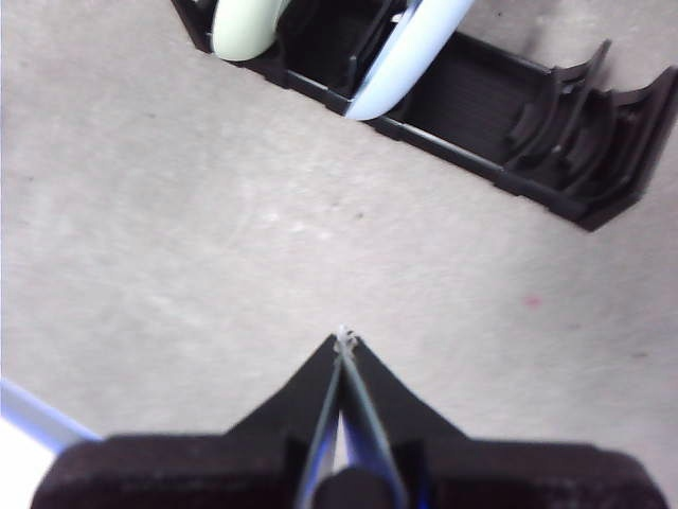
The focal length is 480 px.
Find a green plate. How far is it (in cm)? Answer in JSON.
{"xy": [245, 27], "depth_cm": 32.3}
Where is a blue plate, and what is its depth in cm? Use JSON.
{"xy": [408, 53], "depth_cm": 29.3}
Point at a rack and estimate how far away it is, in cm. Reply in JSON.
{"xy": [510, 118], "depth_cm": 43.0}
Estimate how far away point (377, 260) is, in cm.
40.7
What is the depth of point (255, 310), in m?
0.40
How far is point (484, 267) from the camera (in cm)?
40.3
